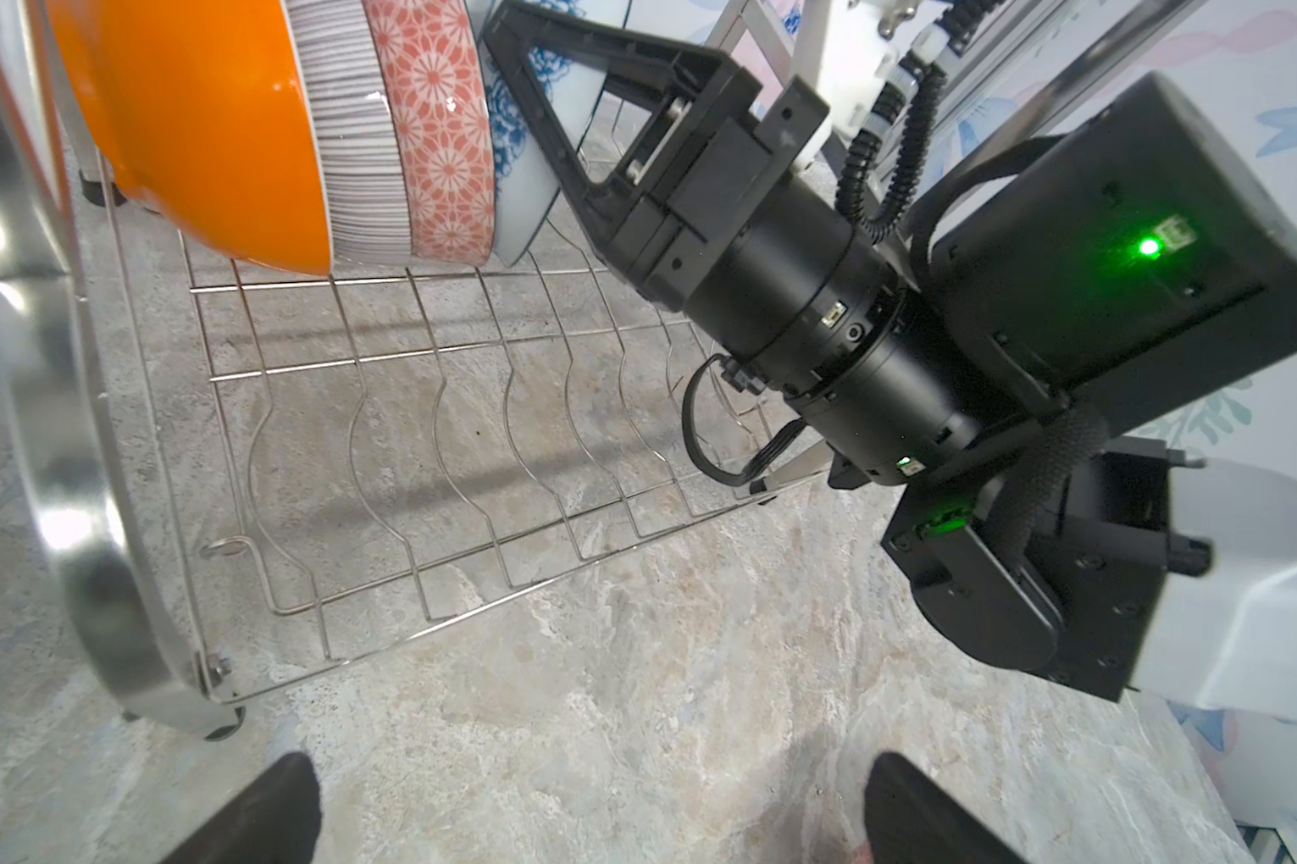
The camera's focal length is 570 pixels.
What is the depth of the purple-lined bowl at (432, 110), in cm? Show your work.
Real size ≈ 3.1 cm
Opposite edges: (391, 106), (482, 86)
Size in the image = √((482 − 391)² + (106 − 86)²) = 93 px
Distance from the camera = focal length × real size ÷ size in the image = 570 × 3.1 ÷ 93 = 19.0 cm
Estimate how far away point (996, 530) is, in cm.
18.0
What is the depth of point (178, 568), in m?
0.221
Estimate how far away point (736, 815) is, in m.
0.286
